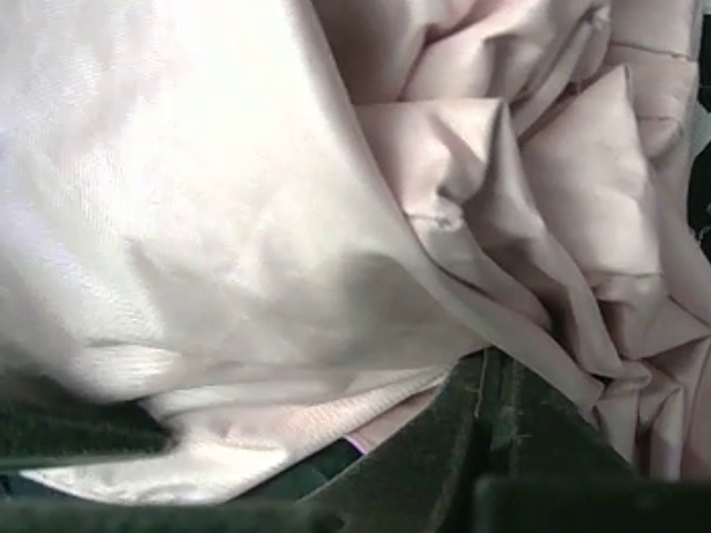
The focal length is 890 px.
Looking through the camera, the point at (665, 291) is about 4 inches away.
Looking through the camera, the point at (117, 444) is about 5 inches away.
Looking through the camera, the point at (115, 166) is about 4 inches away.
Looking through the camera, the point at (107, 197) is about 4 inches away.
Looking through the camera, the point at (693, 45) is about 4 inches away.
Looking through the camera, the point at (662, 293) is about 4 inches away.
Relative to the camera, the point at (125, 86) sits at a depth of 4 inches.
